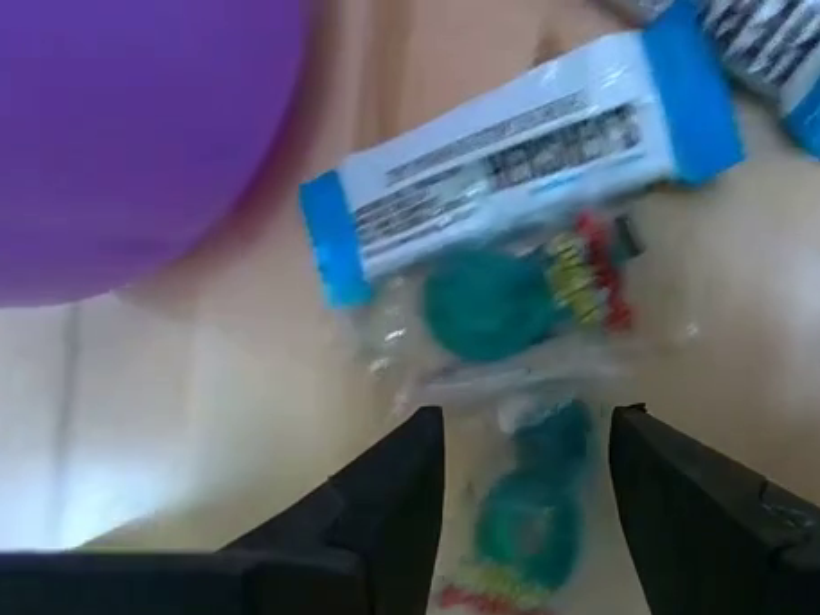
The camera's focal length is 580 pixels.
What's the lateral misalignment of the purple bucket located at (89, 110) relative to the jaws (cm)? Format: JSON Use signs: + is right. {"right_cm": -7.1}
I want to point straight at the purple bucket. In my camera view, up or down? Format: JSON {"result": "up"}
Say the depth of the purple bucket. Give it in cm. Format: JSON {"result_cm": 9.1}
